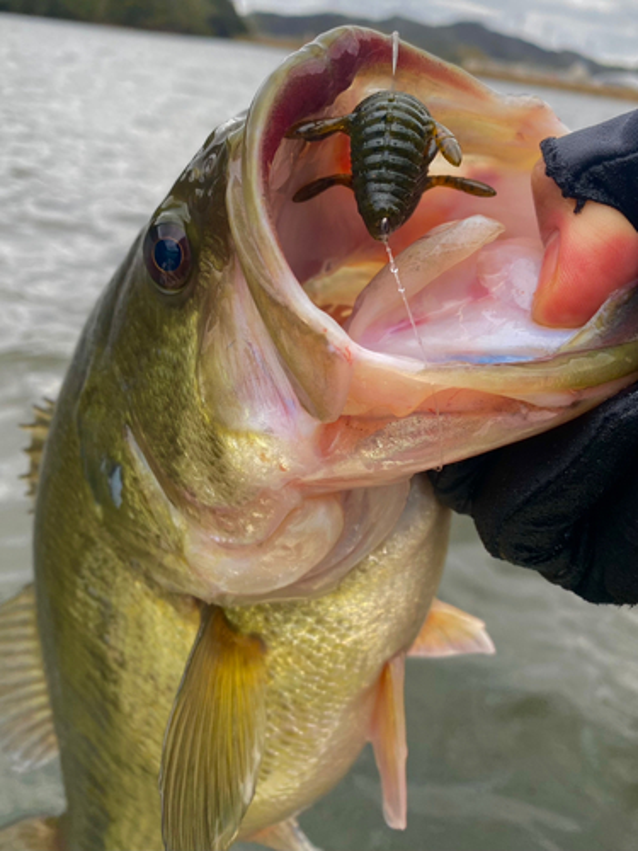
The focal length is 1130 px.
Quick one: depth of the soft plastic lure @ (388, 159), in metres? 0.251
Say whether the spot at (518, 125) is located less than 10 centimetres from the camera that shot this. no
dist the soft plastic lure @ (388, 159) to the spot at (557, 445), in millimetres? 87
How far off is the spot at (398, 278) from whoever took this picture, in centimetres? 26.7
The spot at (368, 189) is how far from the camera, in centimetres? 25.4
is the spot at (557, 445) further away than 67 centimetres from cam no
